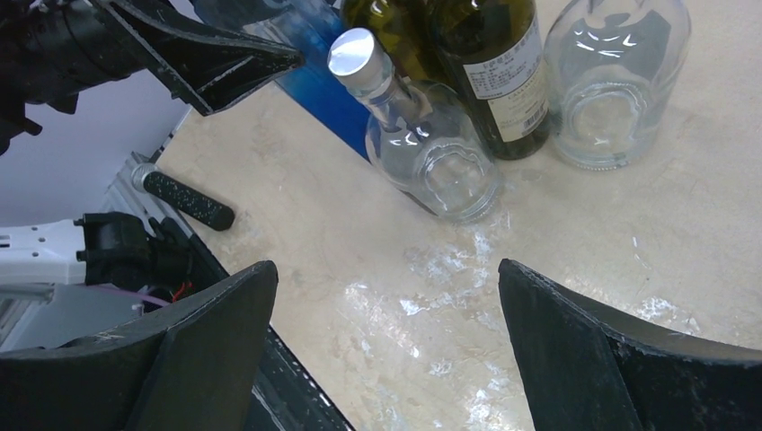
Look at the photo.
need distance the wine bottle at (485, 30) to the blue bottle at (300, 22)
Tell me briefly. Looks like 135 millimetres.
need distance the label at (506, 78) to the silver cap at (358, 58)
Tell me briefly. Looks like 119 millimetres.
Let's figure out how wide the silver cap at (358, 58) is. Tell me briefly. About 38 millimetres, judging by the image.
